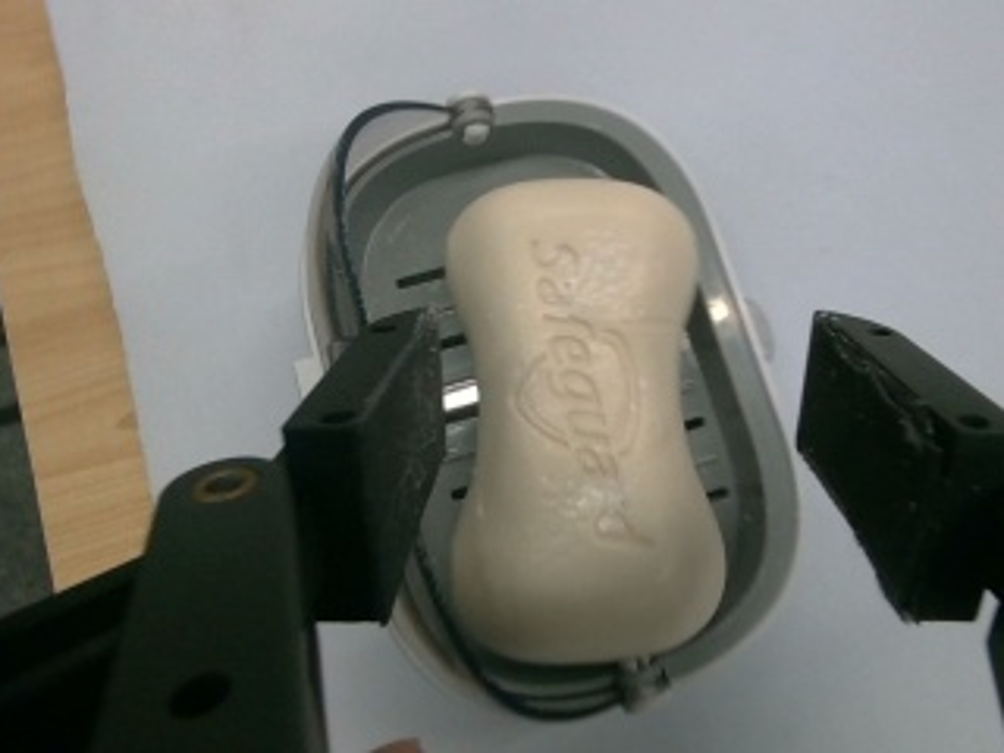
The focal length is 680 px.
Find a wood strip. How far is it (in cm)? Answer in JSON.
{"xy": [61, 321], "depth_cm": 18.2}
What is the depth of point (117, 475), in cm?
17.6
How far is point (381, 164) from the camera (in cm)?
14.1
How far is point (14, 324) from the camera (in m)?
0.182
